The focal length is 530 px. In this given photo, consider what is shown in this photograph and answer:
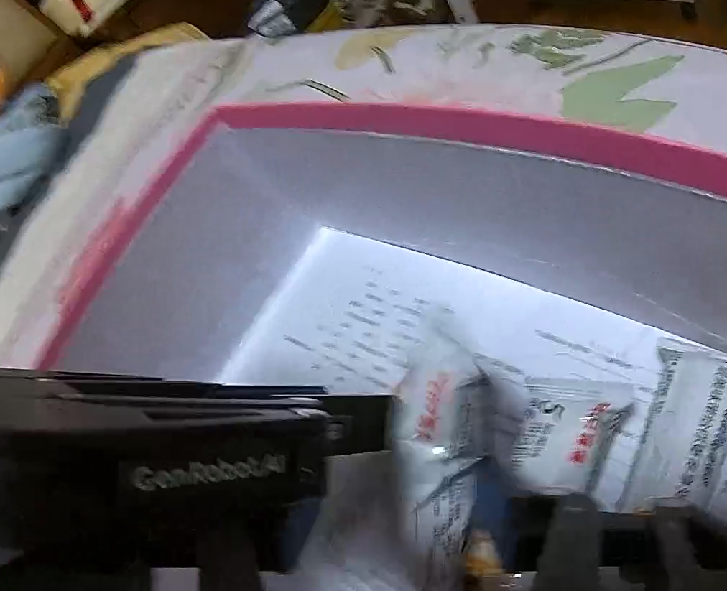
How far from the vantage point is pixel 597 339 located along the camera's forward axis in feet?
0.701

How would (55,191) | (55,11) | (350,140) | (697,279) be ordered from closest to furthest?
(697,279) → (350,140) → (55,191) → (55,11)

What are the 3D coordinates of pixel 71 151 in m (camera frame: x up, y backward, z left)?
(0.238, -0.736, 0.462)

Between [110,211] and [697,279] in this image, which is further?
[110,211]

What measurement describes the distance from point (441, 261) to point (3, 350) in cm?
54.9

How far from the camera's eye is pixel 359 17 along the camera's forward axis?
1304 mm

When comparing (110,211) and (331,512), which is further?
(110,211)

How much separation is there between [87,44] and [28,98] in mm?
253

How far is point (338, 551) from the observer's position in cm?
22.1

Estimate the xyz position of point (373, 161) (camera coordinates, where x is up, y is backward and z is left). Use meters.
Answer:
(0.059, -0.229, -0.004)

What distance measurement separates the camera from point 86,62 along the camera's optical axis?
900mm

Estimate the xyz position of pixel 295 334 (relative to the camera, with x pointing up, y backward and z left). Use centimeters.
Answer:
(-2.2, -30.4, 3.9)

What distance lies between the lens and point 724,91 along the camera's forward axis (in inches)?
9.65

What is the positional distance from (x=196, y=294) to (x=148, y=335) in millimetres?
36

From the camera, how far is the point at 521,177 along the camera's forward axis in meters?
0.175

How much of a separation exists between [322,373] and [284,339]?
4.0 centimetres

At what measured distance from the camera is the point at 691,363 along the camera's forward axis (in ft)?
0.558

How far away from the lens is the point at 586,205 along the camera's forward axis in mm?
165

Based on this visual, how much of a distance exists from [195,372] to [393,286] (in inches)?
4.95

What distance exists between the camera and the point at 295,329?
30.6cm

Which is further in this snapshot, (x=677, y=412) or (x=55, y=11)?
(x=55, y=11)

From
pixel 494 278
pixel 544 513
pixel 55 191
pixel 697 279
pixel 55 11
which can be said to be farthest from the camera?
pixel 55 11

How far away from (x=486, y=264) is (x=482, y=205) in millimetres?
50
